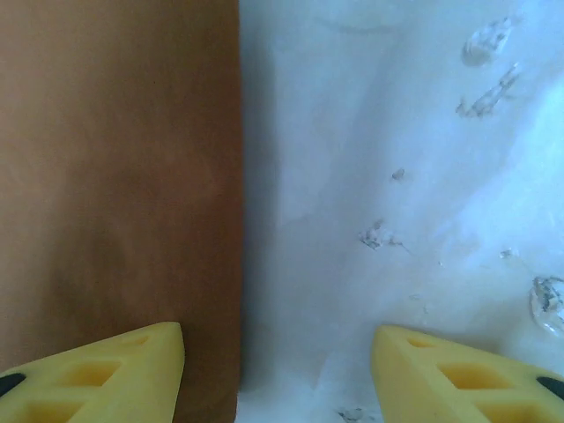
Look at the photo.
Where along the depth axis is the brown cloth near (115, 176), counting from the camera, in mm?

96 millimeters

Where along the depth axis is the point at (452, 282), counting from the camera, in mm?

81 millimeters

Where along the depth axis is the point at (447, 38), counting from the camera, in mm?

71 millimeters

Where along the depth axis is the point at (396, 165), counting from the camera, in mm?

81 millimeters

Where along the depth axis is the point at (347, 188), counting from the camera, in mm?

88 millimeters

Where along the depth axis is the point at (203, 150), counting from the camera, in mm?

94 millimeters

